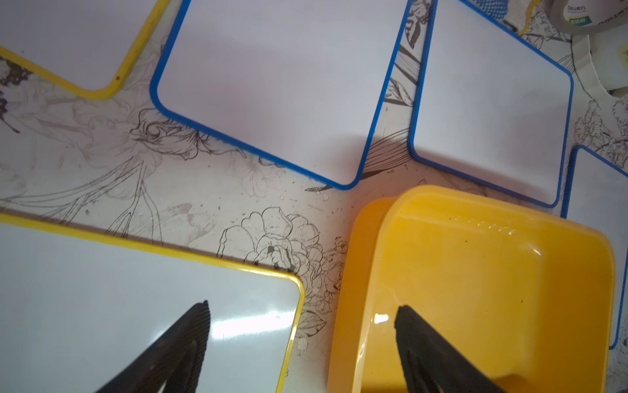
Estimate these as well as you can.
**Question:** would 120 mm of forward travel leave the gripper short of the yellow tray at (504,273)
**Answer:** Yes.

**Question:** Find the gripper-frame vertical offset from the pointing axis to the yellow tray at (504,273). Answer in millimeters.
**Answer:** For the arm to point straight at the yellow tray at (504,273), its up/down shift in the gripper's frame is 148 mm down.

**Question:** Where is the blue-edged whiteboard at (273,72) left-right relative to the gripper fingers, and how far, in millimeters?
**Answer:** It's 29 mm left.

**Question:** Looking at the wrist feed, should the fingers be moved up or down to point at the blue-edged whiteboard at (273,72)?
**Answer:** Head up to aim at the blue-edged whiteboard at (273,72).

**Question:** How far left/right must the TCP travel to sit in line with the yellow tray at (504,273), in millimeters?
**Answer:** For the yellow tray at (504,273): 285 mm right.

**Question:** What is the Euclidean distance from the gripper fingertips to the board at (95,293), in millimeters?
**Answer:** Something like 185 mm.

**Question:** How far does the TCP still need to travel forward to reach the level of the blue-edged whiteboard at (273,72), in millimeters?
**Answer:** Close to 179 mm.

